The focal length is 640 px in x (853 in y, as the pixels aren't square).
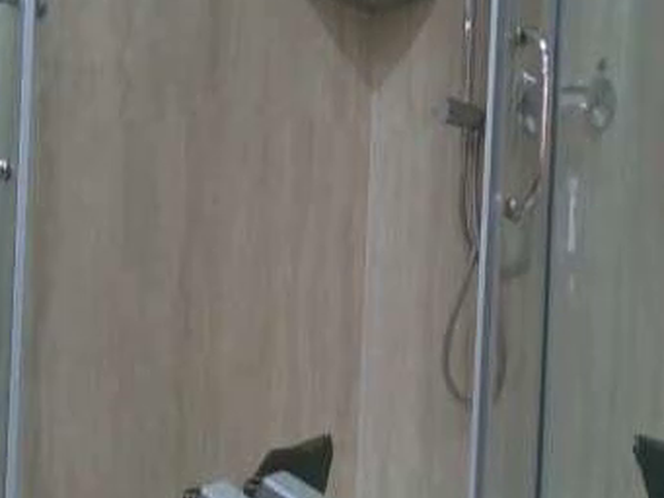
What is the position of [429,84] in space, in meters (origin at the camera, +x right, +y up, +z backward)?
(0.220, 0.276, -1.399)

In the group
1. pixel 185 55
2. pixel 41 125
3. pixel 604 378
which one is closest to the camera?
pixel 604 378

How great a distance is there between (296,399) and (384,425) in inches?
7.92

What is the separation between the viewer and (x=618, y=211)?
0.992 meters

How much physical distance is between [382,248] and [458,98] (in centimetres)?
32.7

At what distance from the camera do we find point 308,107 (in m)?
1.476

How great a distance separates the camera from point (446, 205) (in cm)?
132.5

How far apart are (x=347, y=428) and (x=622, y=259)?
750mm

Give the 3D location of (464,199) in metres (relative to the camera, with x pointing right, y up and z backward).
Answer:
(0.272, 0.077, -1.273)

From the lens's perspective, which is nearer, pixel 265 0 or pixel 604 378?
pixel 604 378

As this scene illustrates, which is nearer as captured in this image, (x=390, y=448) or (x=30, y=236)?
(x=30, y=236)

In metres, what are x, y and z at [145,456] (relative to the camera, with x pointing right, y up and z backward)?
(-0.348, -0.298, -1.304)

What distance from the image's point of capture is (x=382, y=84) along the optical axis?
1530 mm

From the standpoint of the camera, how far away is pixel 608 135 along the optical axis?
0.998 metres

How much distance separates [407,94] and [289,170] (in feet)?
0.979

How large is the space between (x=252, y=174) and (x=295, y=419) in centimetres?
41.7

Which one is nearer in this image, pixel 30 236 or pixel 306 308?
pixel 30 236

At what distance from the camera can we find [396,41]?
1.496 m

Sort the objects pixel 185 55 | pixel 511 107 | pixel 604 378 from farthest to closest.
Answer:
1. pixel 185 55
2. pixel 604 378
3. pixel 511 107

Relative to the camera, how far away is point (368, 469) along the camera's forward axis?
4.753 feet

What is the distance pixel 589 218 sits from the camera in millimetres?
1027

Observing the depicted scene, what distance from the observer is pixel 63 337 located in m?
1.225

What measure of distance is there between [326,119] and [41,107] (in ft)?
1.908
